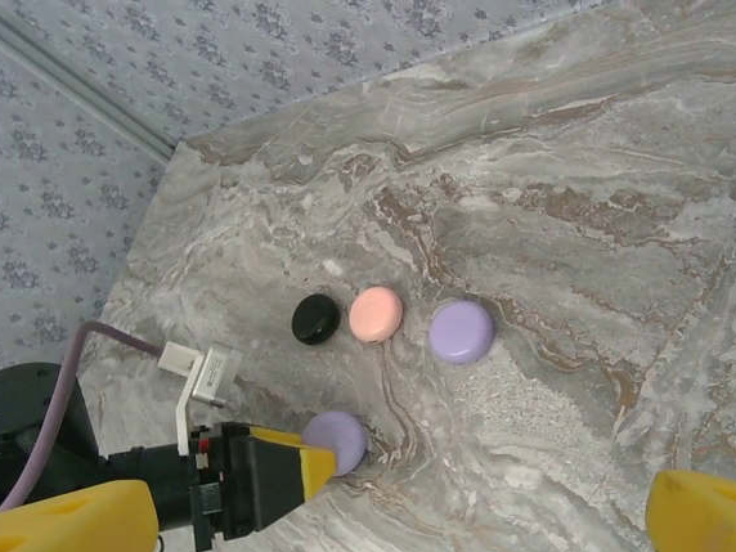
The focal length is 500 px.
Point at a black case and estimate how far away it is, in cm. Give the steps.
Position in the image: (314, 318)
Endpoints: (296, 338), (334, 300)
Span in the image = √((334 - 296)² + (338 - 300)²) = 54 px
True span ≈ 4.9 cm
Distance from the camera = focal length × true span / span in the image = 500 × 4.9 / 54 = 45.4 cm
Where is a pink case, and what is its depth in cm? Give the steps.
Position in the image: (377, 315)
Endpoints: (355, 335), (396, 294)
Span in the image = √((396 - 355)² + (335 - 294)²) = 58 px
True span ≈ 4.9 cm
Distance from the camera = focal length × true span / span in the image = 500 × 4.9 / 58 = 42.2 cm
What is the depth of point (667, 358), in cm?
30.4
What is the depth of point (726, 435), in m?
0.273
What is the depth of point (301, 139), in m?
0.628
